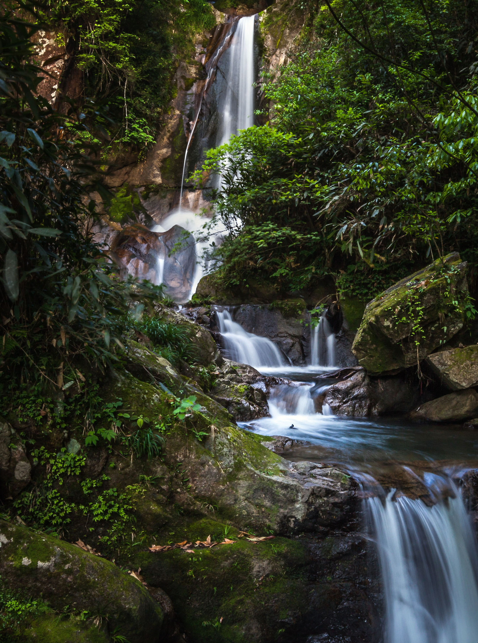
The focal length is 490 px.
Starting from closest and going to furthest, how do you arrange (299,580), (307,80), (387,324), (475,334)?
(299,580) < (387,324) < (475,334) < (307,80)

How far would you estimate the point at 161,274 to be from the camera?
1732 cm

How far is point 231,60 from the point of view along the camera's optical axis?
67.4ft

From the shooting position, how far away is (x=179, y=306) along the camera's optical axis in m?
13.2

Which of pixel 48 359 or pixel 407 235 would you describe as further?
pixel 407 235

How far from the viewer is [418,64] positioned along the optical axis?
12310 mm

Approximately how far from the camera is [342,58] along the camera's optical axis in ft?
43.3

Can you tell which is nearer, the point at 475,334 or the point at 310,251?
the point at 475,334

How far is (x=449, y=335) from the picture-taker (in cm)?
866

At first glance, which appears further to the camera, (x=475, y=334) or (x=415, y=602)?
(x=475, y=334)

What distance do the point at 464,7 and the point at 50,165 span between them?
11.5 meters

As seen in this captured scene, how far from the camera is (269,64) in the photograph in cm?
1930

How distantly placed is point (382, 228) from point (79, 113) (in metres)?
7.45

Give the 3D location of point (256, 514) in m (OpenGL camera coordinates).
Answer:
(0.16, -1.78, -4.40)

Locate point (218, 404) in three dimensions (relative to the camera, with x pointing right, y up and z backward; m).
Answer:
(-0.25, -1.02, -6.00)

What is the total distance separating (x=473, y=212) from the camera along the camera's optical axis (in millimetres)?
10842

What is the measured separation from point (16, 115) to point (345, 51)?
1168cm

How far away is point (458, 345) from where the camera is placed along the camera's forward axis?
30.1ft

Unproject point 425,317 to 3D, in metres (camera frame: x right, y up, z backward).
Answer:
(3.34, 0.06, -8.65)

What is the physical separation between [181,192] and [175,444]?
53.8 feet

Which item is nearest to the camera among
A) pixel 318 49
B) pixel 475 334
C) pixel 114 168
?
pixel 475 334

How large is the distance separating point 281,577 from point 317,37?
16792 mm

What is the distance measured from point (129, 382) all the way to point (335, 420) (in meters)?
4.87
